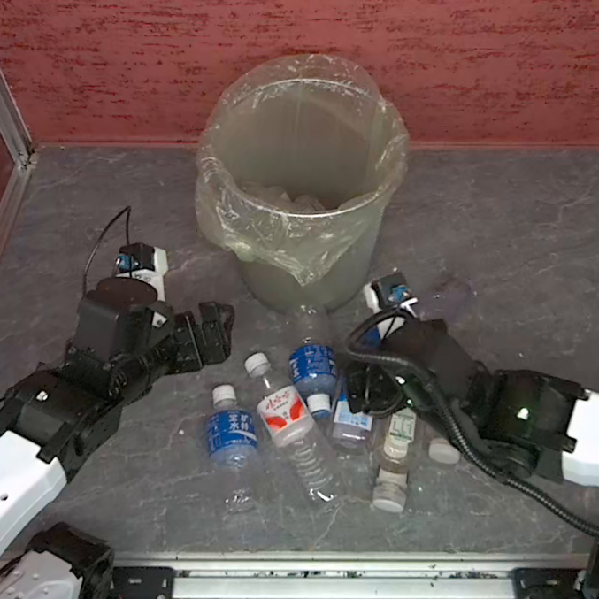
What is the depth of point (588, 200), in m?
1.16
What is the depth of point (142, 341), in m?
0.60
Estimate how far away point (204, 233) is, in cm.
86.4
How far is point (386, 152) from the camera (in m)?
0.87
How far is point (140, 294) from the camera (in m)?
0.60
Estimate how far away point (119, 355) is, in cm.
58.7
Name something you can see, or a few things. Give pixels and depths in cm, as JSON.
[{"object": "clear plastic bin liner", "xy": [296, 150], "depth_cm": 102.4}]
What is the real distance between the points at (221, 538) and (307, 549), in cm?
10.9
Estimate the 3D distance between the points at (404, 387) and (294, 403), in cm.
32.1
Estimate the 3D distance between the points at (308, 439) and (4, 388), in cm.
45.4
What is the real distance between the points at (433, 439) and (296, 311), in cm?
26.4
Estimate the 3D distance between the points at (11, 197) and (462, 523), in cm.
96.5
